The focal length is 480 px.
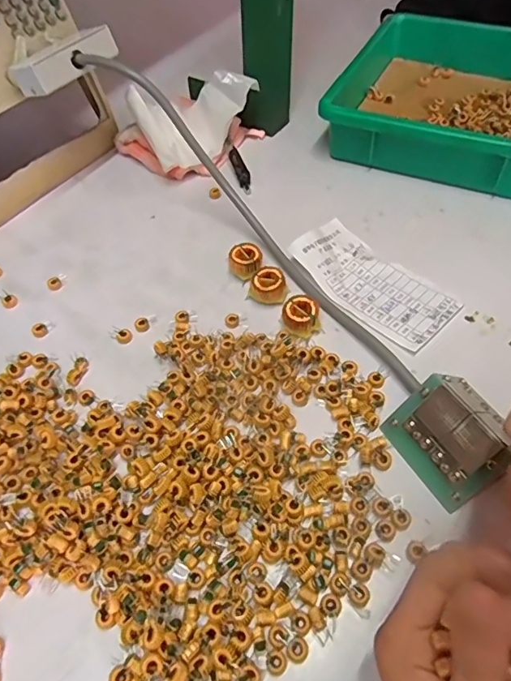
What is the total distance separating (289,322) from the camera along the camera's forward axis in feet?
1.220

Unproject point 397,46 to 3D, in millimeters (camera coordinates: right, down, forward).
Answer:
(181, -377, 619)

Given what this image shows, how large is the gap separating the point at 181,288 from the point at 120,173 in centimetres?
19.0

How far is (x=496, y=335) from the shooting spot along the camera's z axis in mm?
373

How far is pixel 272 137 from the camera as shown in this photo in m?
0.555

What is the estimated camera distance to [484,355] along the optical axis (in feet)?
1.190

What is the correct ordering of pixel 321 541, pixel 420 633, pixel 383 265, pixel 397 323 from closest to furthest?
pixel 420 633 < pixel 321 541 < pixel 397 323 < pixel 383 265

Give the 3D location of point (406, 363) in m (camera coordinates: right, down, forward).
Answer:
(0.112, 0.017, 0.359)

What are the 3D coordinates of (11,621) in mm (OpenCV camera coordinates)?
(-138, 159, 273)

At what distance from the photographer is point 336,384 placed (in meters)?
0.339

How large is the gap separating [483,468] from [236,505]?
148mm

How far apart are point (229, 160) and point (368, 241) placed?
0.186 metres

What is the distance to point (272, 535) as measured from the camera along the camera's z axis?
282 millimetres

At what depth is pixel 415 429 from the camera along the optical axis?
31.2 centimetres

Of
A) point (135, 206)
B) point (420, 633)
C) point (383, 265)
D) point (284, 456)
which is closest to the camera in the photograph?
point (420, 633)

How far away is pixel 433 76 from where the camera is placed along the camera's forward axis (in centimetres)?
59.5

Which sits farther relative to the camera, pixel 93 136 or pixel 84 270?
pixel 93 136

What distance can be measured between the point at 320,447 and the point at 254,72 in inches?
15.92

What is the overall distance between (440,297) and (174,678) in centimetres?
31.7

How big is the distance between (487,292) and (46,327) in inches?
14.29

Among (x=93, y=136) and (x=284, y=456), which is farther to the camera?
(x=93, y=136)

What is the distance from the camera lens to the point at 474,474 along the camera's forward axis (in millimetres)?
287

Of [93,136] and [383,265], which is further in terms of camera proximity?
[93,136]
